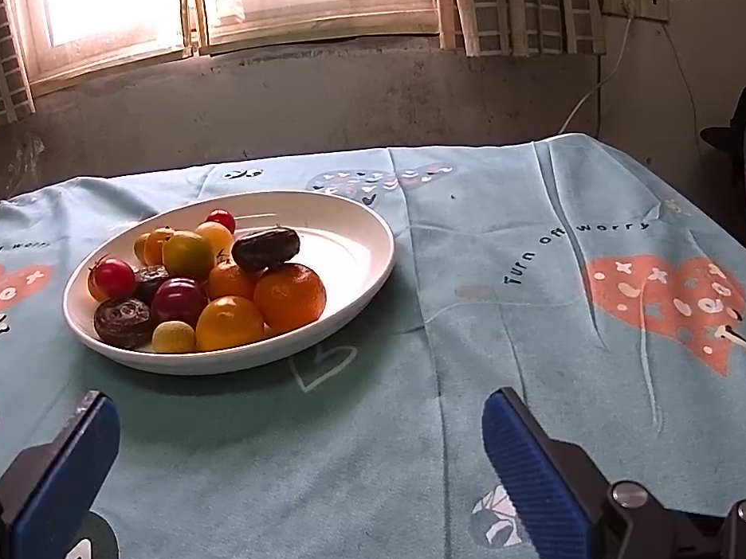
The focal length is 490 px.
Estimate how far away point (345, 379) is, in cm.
27.5
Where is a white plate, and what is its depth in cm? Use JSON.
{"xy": [348, 243], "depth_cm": 40.6}
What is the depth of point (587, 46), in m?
0.77
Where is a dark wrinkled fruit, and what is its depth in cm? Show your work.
Position in the image: (260, 250)
Opposite edges: (232, 260), (298, 238)
Span in pixels = √((298 - 232)² + (260 - 238)²) = 70 px
Real span ≈ 4.4 cm
Distance from the camera = focal length · real span / span in pixels = 490 · 4.4 / 70 = 30.8 cm
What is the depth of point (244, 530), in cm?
19.6
